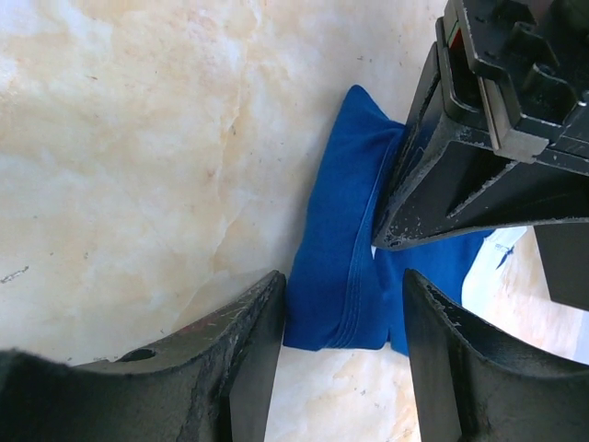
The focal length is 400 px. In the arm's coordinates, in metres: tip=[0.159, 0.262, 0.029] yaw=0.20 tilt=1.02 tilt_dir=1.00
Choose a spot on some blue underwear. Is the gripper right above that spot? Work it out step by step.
Blue underwear: pixel (345, 230)
Going straight down, the gripper lands at: (343, 278)
Error right in the picture ≈ 0.002 m
Error up in the picture ≈ 0.017 m
Picture right, in the arm's axes = (cos(yaw), sin(yaw)) = (cos(0.20), sin(0.20)) = (0.980, 0.199)
Picture up, in the arm's axes = (-sin(yaw), cos(yaw)) = (-0.199, 0.980)
Move = error right * picture right + error up * picture up = 0.002 * (0.980, 0.199) + 0.017 * (-0.199, 0.980) = (-0.001, 0.017) m
New position = tip + move = (0.159, 0.262) + (-0.001, 0.017) = (0.158, 0.279) m
Distance to move = sqrt((-0.001)^2 + 0.017^2) = 0.017 m
Lined up (within 0.02 m)? 0.017 < 0.02, so yes
